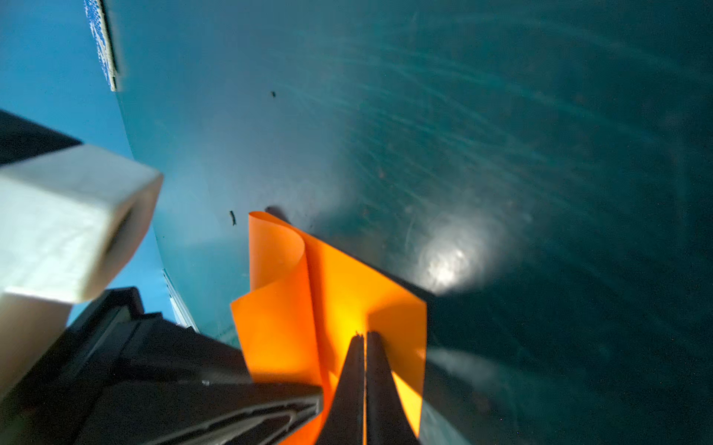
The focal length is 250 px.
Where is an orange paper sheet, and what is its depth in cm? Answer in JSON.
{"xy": [318, 299], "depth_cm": 11.5}
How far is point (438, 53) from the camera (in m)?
0.056
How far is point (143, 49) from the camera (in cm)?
23.8
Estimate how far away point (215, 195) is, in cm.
18.8
